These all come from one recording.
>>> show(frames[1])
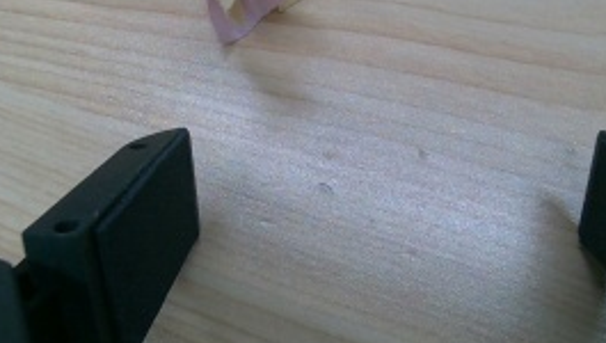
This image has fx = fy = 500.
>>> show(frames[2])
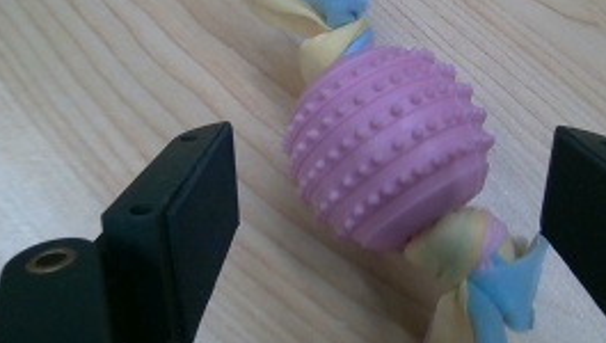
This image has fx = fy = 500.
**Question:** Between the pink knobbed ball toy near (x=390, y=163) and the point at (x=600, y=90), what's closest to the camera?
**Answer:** The pink knobbed ball toy near (x=390, y=163), it seems.

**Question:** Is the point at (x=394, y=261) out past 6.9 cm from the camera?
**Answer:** yes

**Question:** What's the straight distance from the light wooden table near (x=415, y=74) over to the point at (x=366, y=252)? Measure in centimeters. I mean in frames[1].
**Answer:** Approximately 4 cm.

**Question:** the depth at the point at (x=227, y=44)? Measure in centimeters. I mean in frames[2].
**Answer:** Maybe 18 cm.

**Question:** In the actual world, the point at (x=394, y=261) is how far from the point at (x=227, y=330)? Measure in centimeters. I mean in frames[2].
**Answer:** Close to 6 cm.

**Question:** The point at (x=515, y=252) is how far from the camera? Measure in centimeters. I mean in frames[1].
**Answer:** I'd estimate 10 cm.

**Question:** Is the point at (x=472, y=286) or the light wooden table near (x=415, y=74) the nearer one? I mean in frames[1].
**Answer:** Looks like the point at (x=472, y=286).

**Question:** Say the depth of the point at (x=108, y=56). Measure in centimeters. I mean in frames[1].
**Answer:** Somewhere near 12 cm.

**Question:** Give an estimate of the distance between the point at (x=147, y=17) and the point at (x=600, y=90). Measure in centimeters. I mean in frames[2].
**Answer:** Around 17 cm.

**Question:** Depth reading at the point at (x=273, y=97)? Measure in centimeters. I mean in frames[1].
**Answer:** I'd say 12 cm.

